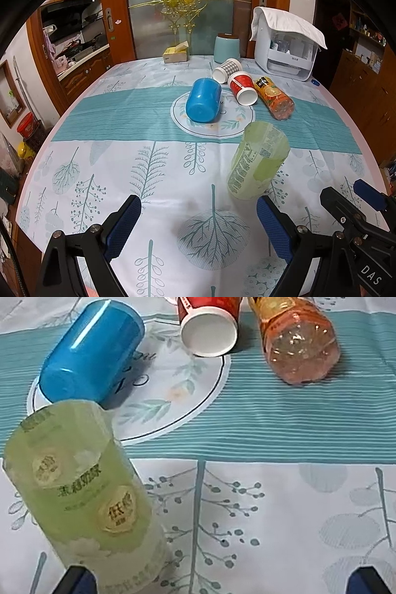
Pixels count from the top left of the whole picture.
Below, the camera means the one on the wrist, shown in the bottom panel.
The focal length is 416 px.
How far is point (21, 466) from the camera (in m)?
0.174
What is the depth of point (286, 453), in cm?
30.2
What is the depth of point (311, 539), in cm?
25.1
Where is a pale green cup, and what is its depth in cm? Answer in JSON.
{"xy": [87, 500], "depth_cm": 17.5}
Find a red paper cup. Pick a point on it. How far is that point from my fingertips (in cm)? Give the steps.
Where the fingertips would meet: pixel (224, 576), depth ≈ 12.9 cm
Red paper cup: pixel (208, 308), depth ≈ 35.5 cm
Forward = object depth - fingertip depth = 35.5 - 12.9 = 22.6 cm
Right of the fingertips ≈ -1.2 cm
Down from the fingertips ≈ -17.4 cm
Straight-line distance = √(forward² + right² + down²) = √(22.6² + (-1.2)² + (-17.4)²) = 28.5 cm
